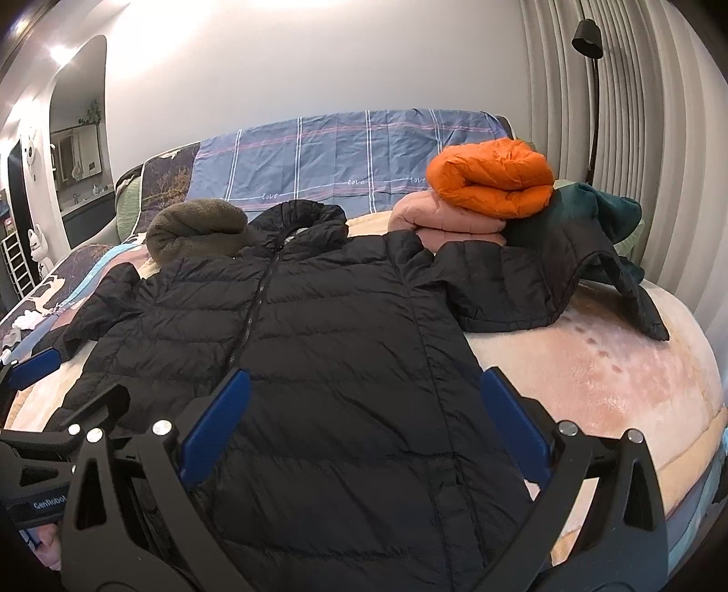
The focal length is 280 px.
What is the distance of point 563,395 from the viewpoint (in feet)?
0.591

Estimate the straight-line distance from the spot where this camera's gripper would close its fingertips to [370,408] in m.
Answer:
0.068

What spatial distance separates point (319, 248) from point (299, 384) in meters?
0.257

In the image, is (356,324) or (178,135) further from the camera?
(178,135)

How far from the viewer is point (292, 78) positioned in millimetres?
1011

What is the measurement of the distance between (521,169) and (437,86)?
103.6 centimetres

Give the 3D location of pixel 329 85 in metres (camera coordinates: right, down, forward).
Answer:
(-0.158, -0.950, 1.035)

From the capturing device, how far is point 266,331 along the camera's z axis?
0.278 meters

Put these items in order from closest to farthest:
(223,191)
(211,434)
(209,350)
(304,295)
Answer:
1. (211,434)
2. (209,350)
3. (304,295)
4. (223,191)

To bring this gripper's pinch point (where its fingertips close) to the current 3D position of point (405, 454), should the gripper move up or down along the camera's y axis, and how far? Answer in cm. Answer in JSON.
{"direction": "down", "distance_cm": 6.5}

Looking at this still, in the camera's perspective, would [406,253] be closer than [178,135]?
Yes

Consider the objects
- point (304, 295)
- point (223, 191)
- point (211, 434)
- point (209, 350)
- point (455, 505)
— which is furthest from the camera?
point (223, 191)

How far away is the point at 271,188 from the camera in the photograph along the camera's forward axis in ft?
3.415

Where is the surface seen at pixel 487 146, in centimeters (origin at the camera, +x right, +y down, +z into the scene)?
(24.0, -27.9, 45.5)

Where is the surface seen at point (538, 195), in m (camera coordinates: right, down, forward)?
(0.273, -0.149, 0.357)

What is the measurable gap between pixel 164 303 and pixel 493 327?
16.65 inches

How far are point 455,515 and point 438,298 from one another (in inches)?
7.97

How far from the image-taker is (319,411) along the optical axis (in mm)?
182

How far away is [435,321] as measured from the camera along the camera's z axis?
25.2cm

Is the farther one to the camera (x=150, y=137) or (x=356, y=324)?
(x=150, y=137)

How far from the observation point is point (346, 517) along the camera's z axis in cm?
11.5

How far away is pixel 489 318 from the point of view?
259mm

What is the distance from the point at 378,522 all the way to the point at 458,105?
4.795ft

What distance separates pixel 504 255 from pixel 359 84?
1155 mm

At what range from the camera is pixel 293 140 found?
1.047 m

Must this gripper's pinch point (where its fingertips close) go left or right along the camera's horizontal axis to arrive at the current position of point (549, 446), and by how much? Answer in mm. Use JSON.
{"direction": "right", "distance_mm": 51}

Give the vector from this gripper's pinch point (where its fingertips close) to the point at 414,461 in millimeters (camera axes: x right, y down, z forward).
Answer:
(30, 68, 17)
